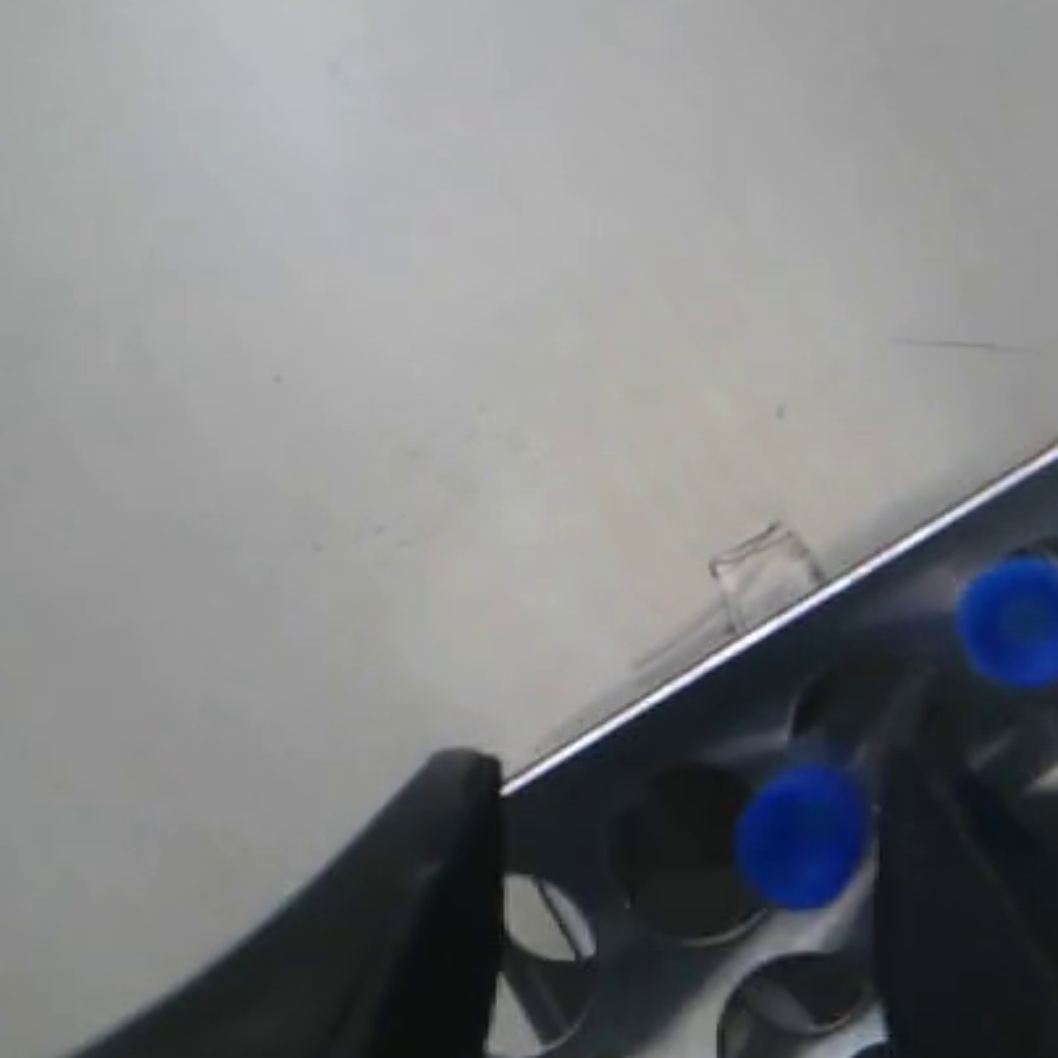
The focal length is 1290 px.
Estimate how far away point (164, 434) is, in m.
0.251
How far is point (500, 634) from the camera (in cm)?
24.3
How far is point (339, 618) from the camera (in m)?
0.246
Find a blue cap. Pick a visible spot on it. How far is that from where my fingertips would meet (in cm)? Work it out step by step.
Where the fingertips would meet: at (693, 841), depth ≈ 12.0 cm
Blue cap: at (804, 828), depth ≈ 12.2 cm
Ahead = object depth − fingertip depth = 12.2 − 12.0 = 0.2 cm
Right of the fingertips ≈ 1.0 cm
Down from the fingertips ≈ -0.1 cm
Straight-line distance = √(ahead² + right² + down²) = √(0.2² + 1.0² + (-0.1)²) = 1.0 cm
